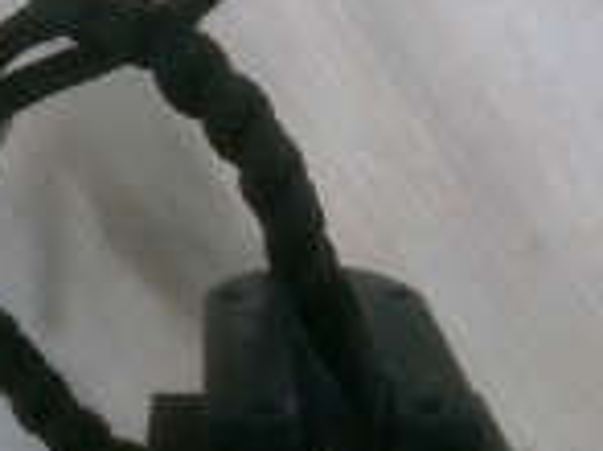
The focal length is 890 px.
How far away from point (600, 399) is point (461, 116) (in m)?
0.054

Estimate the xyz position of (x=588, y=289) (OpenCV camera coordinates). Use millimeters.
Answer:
(46, 11, 149)

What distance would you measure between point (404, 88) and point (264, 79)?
0.022 metres

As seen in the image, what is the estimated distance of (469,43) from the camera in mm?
141

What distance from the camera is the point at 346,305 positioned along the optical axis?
94 millimetres

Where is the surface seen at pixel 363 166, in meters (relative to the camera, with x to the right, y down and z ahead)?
(0.009, -0.009, 0.144)

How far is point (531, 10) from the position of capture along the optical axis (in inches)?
5.52

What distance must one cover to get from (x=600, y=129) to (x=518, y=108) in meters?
0.013

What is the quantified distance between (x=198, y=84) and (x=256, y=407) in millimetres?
33

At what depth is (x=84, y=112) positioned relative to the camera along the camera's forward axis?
140mm

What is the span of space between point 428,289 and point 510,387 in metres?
0.022

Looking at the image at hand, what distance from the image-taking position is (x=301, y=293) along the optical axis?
93mm

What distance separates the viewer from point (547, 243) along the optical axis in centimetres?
14.7

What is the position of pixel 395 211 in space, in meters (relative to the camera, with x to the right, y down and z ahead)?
(0.015, -0.002, 0.146)

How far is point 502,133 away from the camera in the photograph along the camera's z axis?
0.144 metres

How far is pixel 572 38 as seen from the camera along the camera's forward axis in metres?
0.141

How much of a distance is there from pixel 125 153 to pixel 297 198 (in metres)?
0.058

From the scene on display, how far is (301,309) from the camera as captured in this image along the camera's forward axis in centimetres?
9.4
